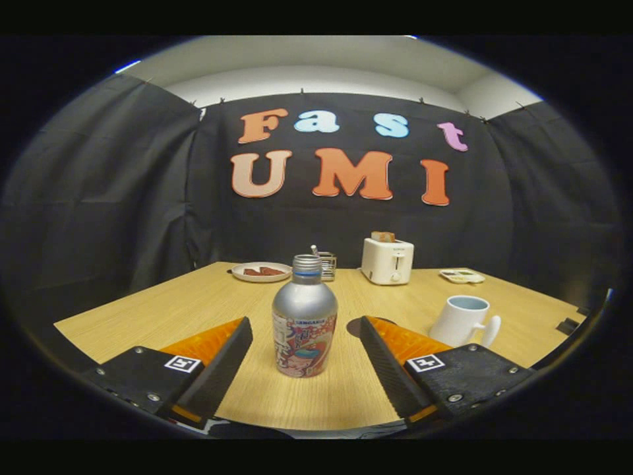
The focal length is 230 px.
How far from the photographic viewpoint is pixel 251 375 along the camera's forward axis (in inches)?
6.70

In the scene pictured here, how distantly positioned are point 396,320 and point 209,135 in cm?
126.8

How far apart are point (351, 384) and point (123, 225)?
875mm

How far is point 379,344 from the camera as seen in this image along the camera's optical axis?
0.327ft

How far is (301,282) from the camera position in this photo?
17.5cm

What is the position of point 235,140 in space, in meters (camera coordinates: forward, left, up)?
(0.930, 0.379, 0.608)

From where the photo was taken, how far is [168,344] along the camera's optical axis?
0.199 m

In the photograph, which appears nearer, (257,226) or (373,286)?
(373,286)

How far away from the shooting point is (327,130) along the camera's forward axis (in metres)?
0.903

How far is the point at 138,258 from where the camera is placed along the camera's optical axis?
0.658 meters

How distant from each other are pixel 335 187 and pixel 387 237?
14.84 inches

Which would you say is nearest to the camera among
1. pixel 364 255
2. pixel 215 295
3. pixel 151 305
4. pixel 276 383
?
pixel 276 383

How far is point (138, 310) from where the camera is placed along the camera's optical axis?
0.917 ft

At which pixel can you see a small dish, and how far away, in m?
(462, 276), 0.597 m

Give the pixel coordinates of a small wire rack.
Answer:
(327, 264)

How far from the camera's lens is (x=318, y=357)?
0.562 feet

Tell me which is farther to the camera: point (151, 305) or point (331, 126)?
point (331, 126)

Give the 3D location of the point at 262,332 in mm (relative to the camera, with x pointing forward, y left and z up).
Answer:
(277, 73, -168)

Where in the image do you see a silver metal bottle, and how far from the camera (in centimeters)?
(304, 318), 15.8 centimeters

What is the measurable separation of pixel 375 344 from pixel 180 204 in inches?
40.02

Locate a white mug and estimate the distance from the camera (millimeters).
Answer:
(462, 320), 218 millimeters

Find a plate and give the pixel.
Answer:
(261, 271)

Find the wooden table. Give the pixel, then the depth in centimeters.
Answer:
(190, 310), 32.7 centimeters
